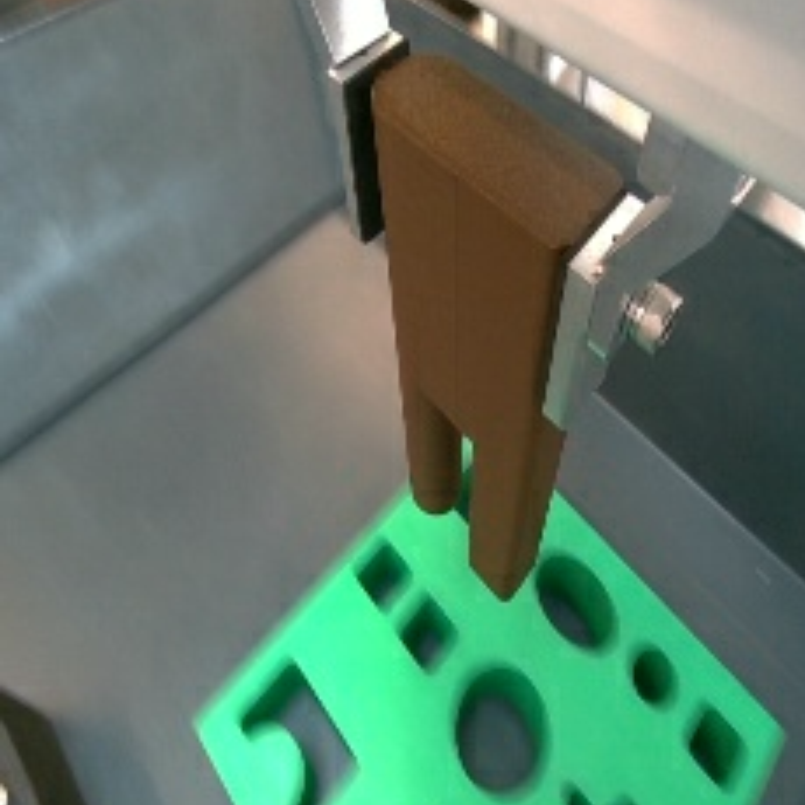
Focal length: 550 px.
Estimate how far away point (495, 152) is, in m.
0.120
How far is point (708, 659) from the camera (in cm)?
32.7
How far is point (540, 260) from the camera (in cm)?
11.0
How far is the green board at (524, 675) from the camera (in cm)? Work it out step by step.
True size: about 29.2 cm
Endpoints: (236, 675), (729, 675)
Apparent size = 729 - 236 = 493 px
Depth = focal length * true size / apparent size = 550 * 29.2 / 493 = 32.6 cm
